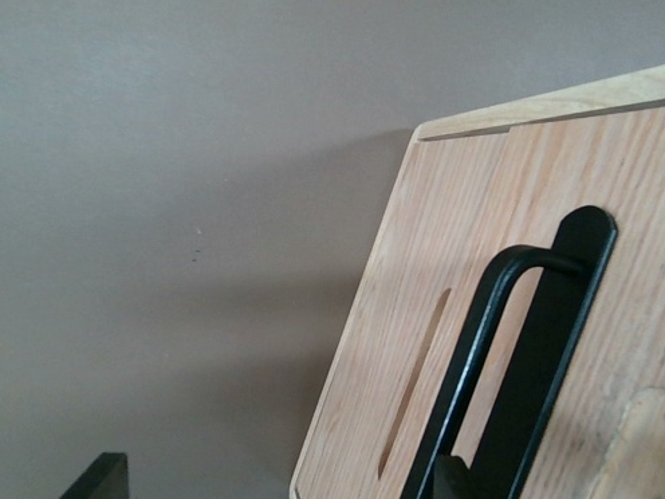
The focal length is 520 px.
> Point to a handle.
526,331
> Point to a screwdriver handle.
I don't see a screwdriver handle.
